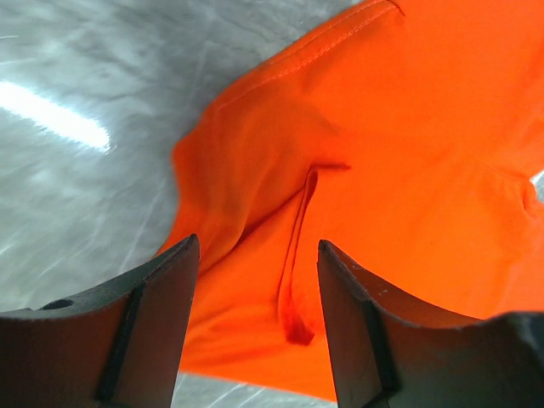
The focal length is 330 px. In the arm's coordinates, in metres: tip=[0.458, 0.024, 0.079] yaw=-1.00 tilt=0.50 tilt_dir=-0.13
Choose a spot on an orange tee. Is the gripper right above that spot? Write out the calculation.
Orange tee: pixel (386, 139)
Where the gripper would land: (228, 189)
Gap right in the picture ≈ 0.104 m
Gap up in the picture ≈ 0.021 m
Picture right, in the arm's axes = (cos(yaw), sin(yaw)) = (cos(-1.00), sin(-1.00)) = (0.540, -0.841)
Picture up, in the arm's axes = (-sin(yaw), cos(yaw)) = (0.841, 0.540)
Move = gap right * picture right + gap up * picture up = 0.104 * (0.540, -0.841) + 0.021 * (0.841, 0.540) = (0.074, -0.076) m
Goal = tip + move = (0.458, 0.024) + (0.074, -0.076) = (0.532, -0.052) m
Length of the move = sqrt(0.074^2 + (-0.076)^2) = 0.106 m
Lined up (within 0.02 m)? 0.106 >= 0.02, so no
